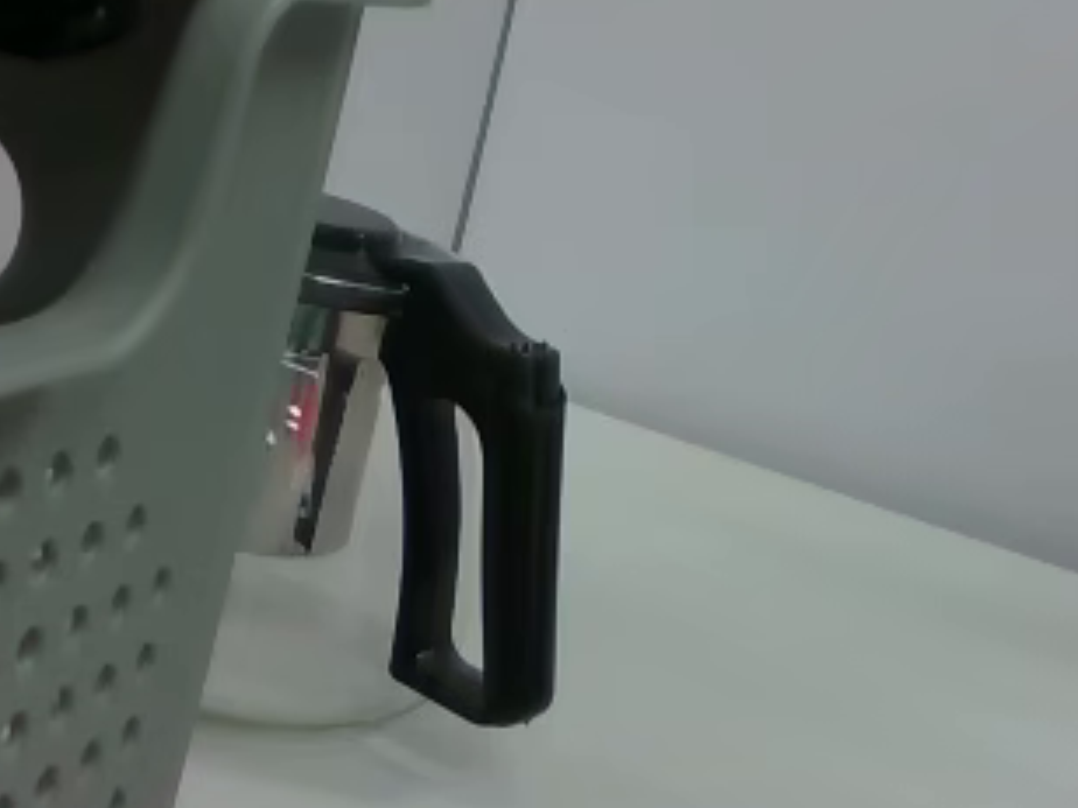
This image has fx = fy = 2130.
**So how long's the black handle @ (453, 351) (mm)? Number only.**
106

